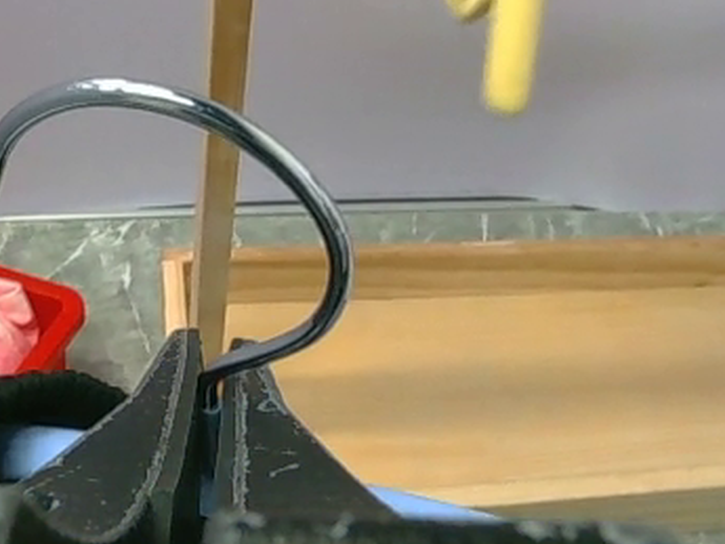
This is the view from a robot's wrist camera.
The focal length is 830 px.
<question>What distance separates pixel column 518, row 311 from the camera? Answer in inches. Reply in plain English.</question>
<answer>The range from the camera to pixel column 518, row 311 is 27.1 in.</answer>
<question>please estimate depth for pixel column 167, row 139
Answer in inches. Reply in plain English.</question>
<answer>Measured from the camera, pixel column 167, row 139 is 27.0 in away.</answer>
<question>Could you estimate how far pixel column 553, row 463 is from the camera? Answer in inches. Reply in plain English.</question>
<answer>Relative to the camera, pixel column 553, row 463 sits at a depth of 22.9 in.</answer>
